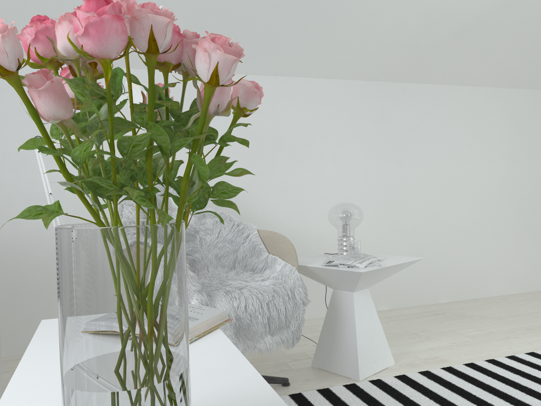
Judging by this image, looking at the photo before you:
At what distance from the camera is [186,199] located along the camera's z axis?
62 cm

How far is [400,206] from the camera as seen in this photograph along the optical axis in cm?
350

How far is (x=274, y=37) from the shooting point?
290 centimetres

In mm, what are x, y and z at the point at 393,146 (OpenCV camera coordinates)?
(878, -403, 3479)

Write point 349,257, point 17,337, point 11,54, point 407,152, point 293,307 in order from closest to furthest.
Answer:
1. point 11,54
2. point 293,307
3. point 349,257
4. point 17,337
5. point 407,152

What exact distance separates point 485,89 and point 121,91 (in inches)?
146

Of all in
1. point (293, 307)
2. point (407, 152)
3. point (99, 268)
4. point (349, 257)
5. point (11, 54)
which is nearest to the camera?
point (11, 54)

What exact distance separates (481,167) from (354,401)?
2432mm

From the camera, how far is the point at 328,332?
2345mm

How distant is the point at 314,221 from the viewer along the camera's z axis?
329cm

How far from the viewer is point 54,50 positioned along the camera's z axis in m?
0.61

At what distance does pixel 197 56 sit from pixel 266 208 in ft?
8.71

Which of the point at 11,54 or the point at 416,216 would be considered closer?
the point at 11,54

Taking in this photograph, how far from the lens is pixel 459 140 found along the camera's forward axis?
3665 mm

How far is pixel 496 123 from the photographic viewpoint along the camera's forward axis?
3.78 m

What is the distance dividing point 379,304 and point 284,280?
1568 mm

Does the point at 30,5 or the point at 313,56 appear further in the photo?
the point at 313,56

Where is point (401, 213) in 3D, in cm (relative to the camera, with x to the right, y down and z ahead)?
(94, 8, 351)

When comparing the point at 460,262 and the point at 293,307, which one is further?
the point at 460,262

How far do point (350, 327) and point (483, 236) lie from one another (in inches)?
77.7

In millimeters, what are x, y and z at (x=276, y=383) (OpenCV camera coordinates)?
(26, 802, 2161)

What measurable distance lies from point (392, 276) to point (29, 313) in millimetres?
2349

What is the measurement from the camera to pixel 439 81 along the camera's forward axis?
357 centimetres
